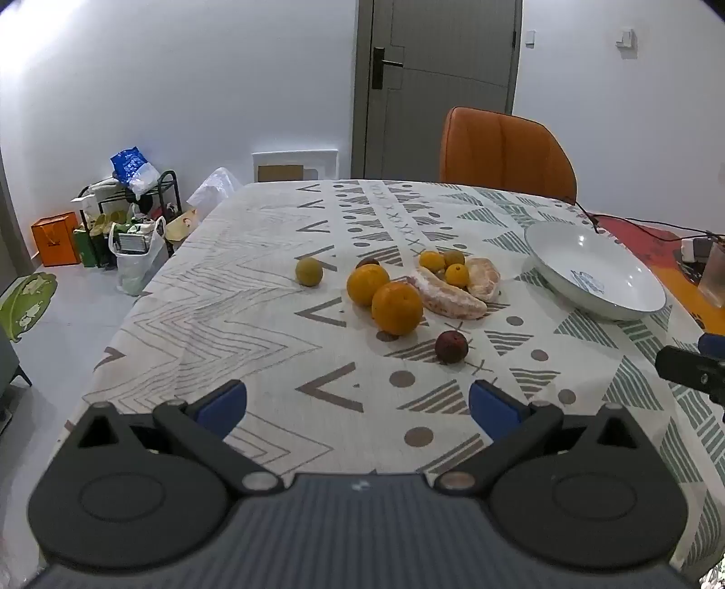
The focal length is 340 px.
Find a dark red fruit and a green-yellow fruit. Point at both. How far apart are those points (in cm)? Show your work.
Dark red fruit: at (451, 346), depth ~ 24.5 cm
Green-yellow fruit: at (309, 271), depth ~ 31.6 cm
Difference in the image plane ~ 13.2 cm
Depth difference = 31.6 - 24.5 = 7.1 cm
Total distance = sqrt(difference in the image plane**2 + depth difference**2) = sqrt(13.2**2 + 7.1**2) = 15.0 cm
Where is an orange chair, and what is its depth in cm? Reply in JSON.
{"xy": [505, 152], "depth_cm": 84.4}
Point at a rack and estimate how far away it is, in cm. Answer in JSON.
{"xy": [161, 185], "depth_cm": 152.2}
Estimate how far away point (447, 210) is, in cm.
49.7
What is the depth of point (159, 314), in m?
0.27
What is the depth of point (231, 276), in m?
0.33
